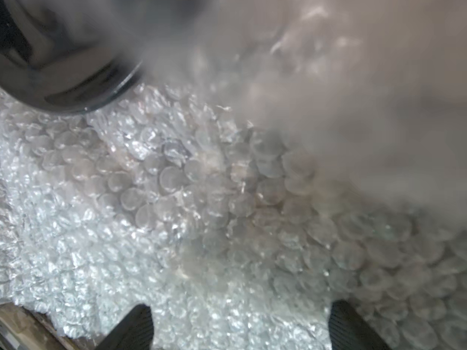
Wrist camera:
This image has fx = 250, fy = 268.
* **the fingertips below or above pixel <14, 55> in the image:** below
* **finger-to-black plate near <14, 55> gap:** 138 mm
